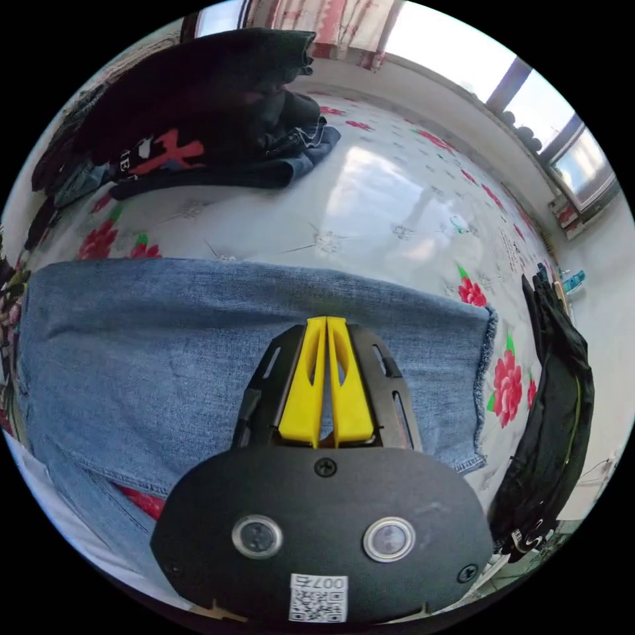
How far into the scene is point (312,196), counting from the camera?
[A] 523 millimeters
[B] 303 millimeters
[C] 175 millimeters
[D] 903 millimeters
[B] 303 millimeters
Given 200 millimeters, is point (321,213) nearer the camera than that?
[A] No
[B] Yes
[A] No
Tell me the distance between the camera and point (417,223).
[A] 334 millimeters
[B] 219 millimeters
[A] 334 millimeters
Checking: how far is point (260,200) from my camera right now?
[A] 152 millimeters
[B] 533 millimeters
[C] 285 millimeters
[D] 81 millimeters
[C] 285 millimeters
